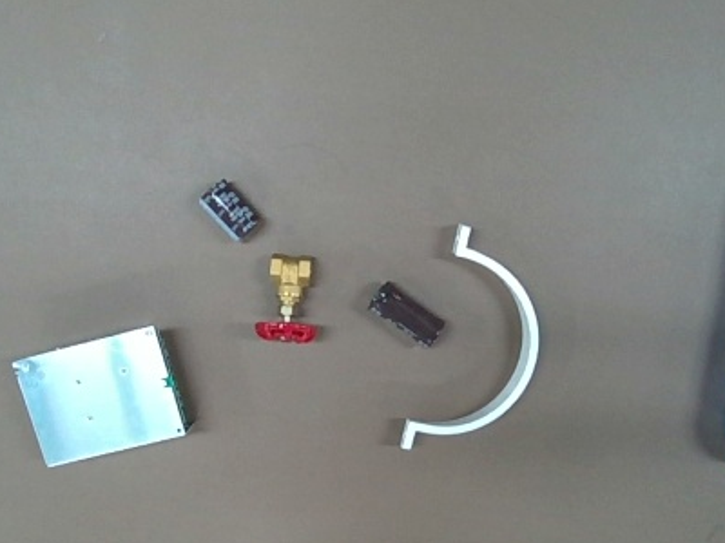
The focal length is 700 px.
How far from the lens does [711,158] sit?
61.8 cm

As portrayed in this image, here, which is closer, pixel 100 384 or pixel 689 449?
pixel 100 384

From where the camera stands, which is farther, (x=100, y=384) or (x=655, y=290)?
(x=655, y=290)

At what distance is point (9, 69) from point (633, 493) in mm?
664

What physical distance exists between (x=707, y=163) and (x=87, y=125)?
526mm

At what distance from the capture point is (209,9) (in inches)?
23.60

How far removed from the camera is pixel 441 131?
611 millimetres

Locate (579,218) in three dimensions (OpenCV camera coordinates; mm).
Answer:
(183, -44, 619)

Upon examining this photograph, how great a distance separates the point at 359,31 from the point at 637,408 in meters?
0.404

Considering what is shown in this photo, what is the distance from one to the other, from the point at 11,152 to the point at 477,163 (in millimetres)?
401

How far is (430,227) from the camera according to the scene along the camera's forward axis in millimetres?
616

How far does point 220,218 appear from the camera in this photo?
58.7cm

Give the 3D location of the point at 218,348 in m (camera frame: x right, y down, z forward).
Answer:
(-0.129, 0.069, 0.617)

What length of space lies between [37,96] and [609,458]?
595mm

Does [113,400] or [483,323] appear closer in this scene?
[113,400]

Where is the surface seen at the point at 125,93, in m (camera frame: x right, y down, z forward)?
(-0.202, -0.151, 0.601)

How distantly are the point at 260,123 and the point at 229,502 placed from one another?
13.40 inches

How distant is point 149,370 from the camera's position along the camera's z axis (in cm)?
58.0

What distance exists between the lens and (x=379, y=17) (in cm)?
60.4

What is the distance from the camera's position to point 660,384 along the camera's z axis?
630 mm

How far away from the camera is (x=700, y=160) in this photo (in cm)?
61.8
